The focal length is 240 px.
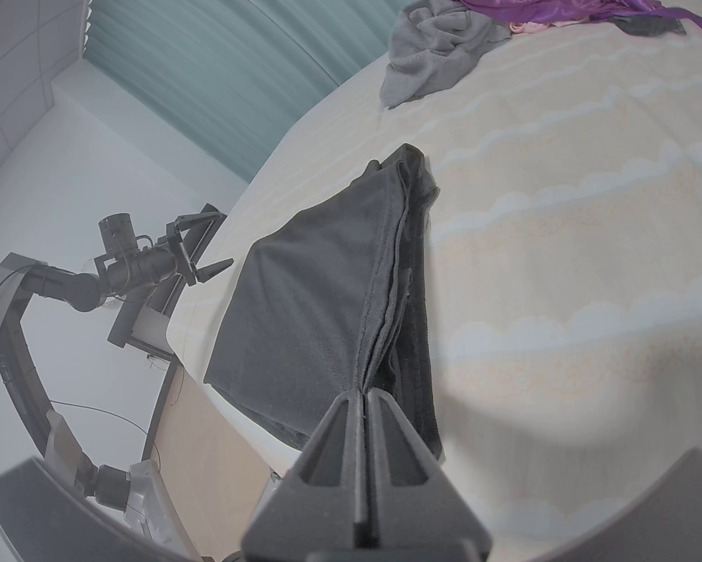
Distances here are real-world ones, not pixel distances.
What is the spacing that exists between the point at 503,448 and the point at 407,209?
0.480 ft

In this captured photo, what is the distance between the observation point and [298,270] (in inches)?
8.71

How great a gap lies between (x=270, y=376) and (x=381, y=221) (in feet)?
0.478

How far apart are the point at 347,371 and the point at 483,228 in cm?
11.6

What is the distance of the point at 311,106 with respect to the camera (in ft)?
4.970

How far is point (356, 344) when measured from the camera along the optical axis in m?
0.134

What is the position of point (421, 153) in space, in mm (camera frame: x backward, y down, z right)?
(-199, -118, 65)

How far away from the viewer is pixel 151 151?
1748 mm

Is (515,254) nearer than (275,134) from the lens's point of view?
Yes

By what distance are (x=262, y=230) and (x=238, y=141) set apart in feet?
7.067

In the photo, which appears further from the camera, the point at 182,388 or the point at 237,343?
the point at 182,388

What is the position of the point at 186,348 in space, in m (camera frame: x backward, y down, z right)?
(-0.464, 0.153, -0.368)

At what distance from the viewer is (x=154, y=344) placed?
6.399ft

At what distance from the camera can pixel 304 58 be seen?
1182 millimetres

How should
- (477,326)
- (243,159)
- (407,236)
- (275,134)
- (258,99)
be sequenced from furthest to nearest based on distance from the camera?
(243,159) → (275,134) → (258,99) → (407,236) → (477,326)

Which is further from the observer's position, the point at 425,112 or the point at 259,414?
the point at 425,112

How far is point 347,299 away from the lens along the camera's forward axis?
161 mm

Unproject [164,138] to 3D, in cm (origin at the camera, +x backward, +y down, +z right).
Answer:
(-183.1, -143.3, -193.2)

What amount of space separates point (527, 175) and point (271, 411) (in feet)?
0.777

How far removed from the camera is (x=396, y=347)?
0.123 metres

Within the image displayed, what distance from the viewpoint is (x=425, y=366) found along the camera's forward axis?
115 millimetres

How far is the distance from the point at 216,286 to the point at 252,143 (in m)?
2.044

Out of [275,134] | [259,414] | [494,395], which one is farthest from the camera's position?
[275,134]
